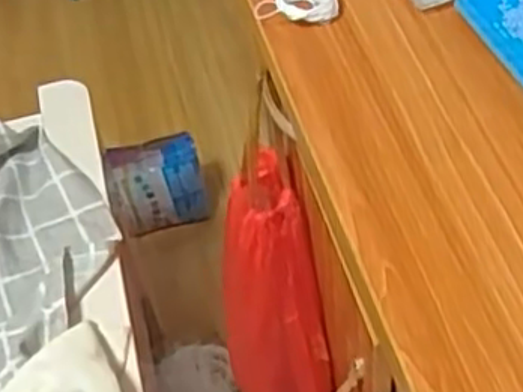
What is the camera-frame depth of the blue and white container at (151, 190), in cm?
128.9
